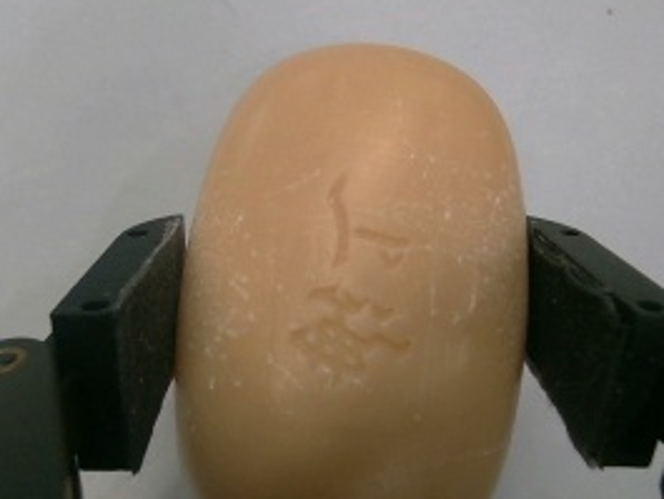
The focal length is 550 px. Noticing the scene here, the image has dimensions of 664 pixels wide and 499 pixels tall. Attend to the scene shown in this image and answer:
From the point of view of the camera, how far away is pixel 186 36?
0.15m

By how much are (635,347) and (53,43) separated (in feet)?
0.51

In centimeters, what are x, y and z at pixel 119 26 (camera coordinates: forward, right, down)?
(15.1, -5.9, -6.2)

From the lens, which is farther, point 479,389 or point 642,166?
point 642,166

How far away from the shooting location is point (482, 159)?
95 millimetres

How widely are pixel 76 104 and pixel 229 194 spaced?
8.0cm

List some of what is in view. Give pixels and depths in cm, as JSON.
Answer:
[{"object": "soap bar", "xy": [352, 307], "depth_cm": 7.9}]

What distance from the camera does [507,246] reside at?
0.09m

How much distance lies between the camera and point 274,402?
77mm

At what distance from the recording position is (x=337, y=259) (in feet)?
0.27

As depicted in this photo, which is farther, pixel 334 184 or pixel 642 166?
pixel 642 166

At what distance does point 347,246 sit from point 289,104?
31mm

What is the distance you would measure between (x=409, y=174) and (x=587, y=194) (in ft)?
0.27

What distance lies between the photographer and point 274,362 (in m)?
0.08

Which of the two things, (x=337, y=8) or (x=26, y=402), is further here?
(x=337, y=8)

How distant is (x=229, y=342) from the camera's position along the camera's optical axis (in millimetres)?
83

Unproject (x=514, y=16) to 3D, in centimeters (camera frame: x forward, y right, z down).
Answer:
(15.8, 5.2, -6.6)

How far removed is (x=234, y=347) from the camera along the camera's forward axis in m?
0.08
